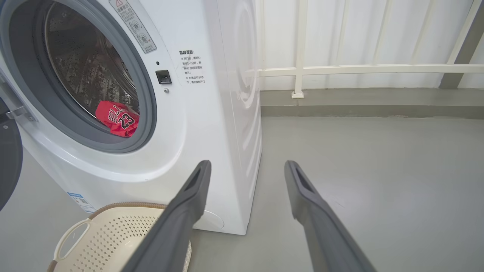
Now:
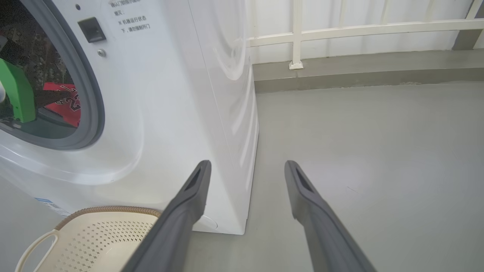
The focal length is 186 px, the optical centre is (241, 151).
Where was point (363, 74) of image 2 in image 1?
[356, 106]
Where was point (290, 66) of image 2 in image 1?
[292, 95]
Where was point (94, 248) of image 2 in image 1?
[115, 239]
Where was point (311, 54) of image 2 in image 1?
[311, 85]
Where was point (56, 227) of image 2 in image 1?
[90, 217]
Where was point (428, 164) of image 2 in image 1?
[407, 186]
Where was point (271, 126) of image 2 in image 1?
[273, 146]
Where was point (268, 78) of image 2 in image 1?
[273, 104]
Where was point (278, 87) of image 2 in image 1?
[281, 112]
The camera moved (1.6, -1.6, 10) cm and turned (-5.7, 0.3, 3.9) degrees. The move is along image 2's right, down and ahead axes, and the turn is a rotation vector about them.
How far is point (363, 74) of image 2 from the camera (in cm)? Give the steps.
Same point in image 1: (356, 106)
Lens distortion: small
With the camera's turn undone = (356, 106) rotated by (5.7, -0.3, -3.9) degrees = (354, 78)
Parallax in x = 354 − 363 = -9 px, too small to triangulate
Depth ≈ 85.9 cm
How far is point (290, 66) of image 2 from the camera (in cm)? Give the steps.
Same point in image 1: (292, 95)
Lens distortion: small
With the camera's turn undone = (292, 95) rotated by (5.7, -0.3, -3.9) degrees = (288, 71)
Parallax in y = 71 − 66 = 5 px, too small to triangulate
Depth ≈ 99.0 cm
